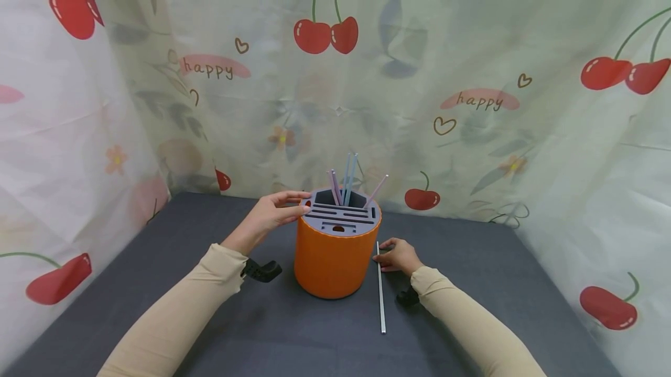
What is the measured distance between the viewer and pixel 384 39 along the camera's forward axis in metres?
0.529

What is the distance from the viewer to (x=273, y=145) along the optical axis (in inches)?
27.09

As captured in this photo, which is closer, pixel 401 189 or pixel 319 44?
pixel 319 44

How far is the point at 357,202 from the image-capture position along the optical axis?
51.7 centimetres

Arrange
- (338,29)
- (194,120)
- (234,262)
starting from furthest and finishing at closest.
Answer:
1. (194,120)
2. (338,29)
3. (234,262)

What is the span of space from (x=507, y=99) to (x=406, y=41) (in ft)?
0.871

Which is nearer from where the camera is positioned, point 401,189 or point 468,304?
point 468,304

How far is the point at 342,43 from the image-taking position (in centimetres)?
52.8

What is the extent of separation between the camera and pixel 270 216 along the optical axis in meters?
0.418

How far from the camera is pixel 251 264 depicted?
1.316 feet

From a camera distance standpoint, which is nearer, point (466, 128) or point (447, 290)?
point (447, 290)

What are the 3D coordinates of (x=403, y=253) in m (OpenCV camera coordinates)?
(0.145, 0.151, 0.547)

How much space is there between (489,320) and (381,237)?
356 mm

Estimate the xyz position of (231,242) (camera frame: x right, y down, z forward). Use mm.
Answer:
(-153, 89, 385)

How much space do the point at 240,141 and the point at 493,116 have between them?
24.06 inches

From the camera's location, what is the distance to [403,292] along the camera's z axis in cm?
53.2

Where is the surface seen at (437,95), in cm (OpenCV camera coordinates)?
(22.9, -23.0, 58.1)

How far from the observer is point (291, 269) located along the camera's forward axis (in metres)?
0.571

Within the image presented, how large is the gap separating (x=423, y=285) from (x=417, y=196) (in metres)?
0.356

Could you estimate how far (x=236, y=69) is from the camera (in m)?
0.557

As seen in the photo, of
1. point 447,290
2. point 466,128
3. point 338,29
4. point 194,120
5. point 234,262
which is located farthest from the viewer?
point 194,120

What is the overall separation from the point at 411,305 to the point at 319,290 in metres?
0.195

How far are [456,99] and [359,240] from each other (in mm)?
423
